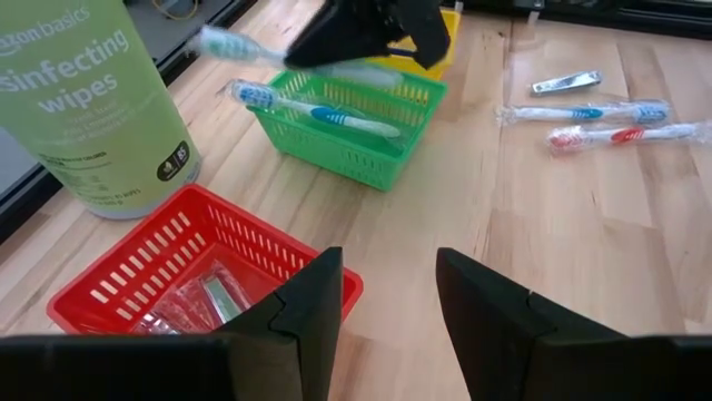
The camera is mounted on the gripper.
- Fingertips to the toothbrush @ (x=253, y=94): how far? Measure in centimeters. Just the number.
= 24.3
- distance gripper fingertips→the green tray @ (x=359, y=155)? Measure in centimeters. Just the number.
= 18.6
